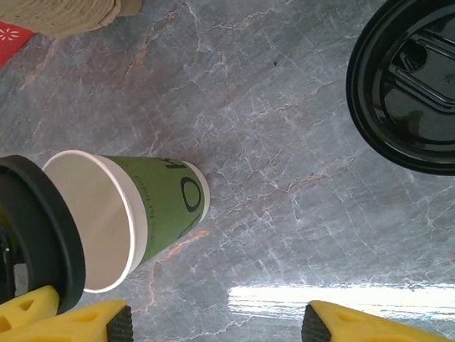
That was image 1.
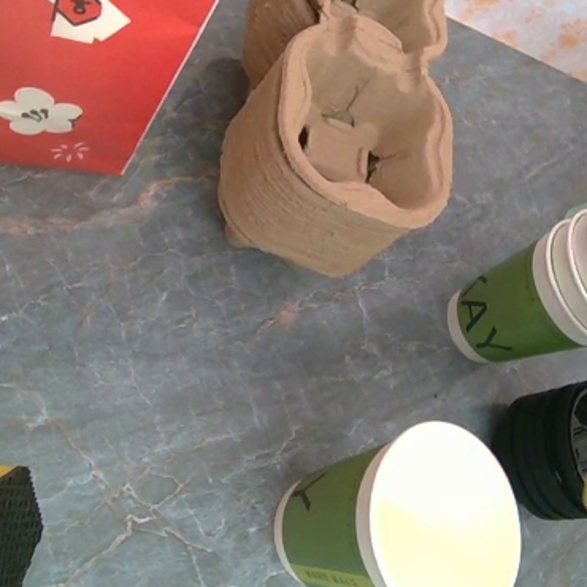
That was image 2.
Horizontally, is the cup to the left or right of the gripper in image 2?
right
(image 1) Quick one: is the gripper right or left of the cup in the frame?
right
